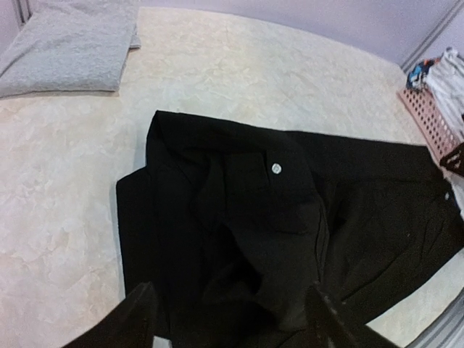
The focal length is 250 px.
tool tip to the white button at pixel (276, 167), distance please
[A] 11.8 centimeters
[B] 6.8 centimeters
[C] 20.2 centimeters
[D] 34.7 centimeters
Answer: [C]
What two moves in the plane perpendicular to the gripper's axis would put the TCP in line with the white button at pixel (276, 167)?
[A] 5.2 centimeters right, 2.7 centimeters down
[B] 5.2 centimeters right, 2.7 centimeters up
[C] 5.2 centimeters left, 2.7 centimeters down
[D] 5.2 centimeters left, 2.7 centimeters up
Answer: [A]
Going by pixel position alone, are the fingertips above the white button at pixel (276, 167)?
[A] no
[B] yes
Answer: [A]
